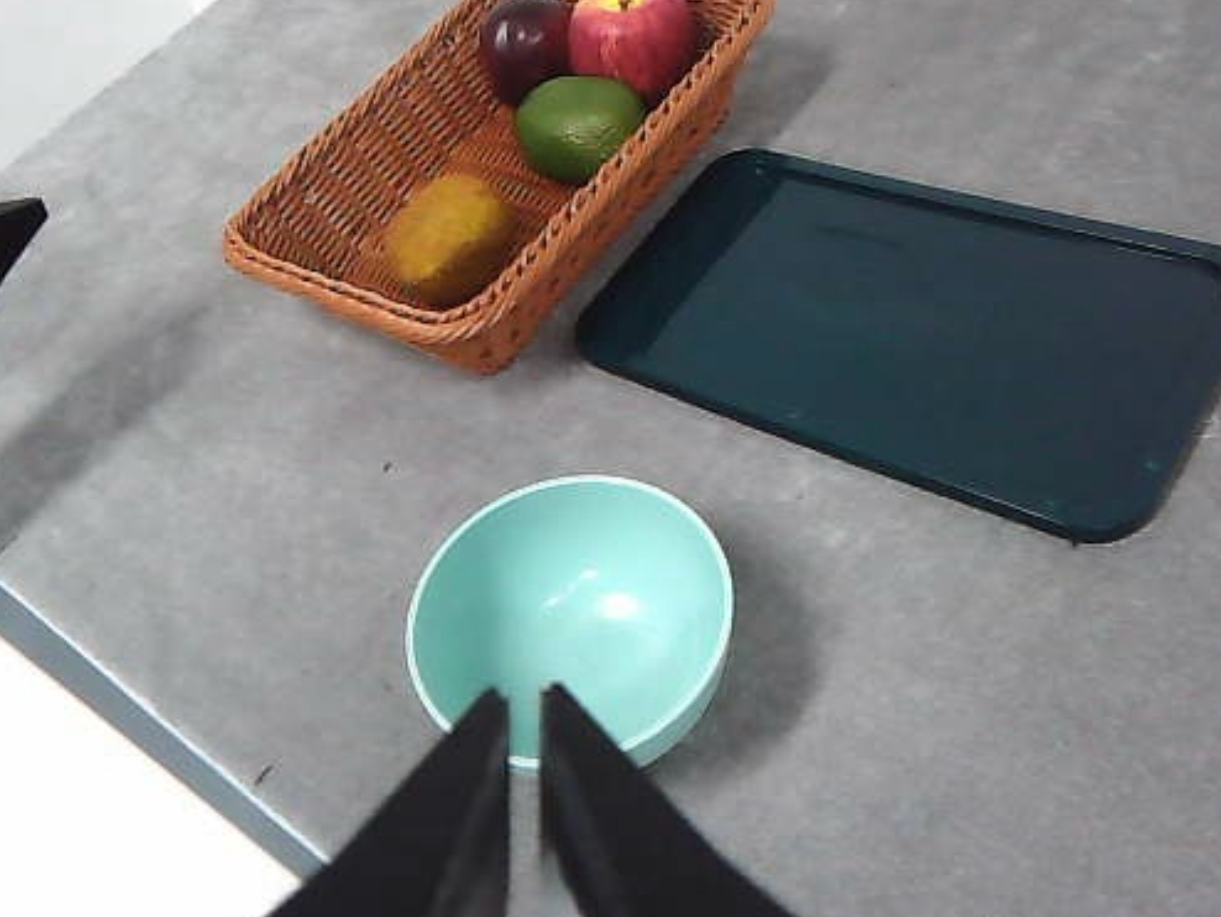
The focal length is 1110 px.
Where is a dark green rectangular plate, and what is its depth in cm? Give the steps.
Pixel: (923, 332)
Opposite edges: (657, 221), (1209, 416)
Size in pixels = sqrt((1209 - 657)**2 + (416 - 221)**2) = 585 px
Physical size ~ 27.4 cm
Depth = focal length * physical size / size in pixels = 1110 * 27.4 / 585 = 52.0 cm
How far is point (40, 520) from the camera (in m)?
0.59
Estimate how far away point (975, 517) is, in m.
0.44
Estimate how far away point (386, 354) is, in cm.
59.6
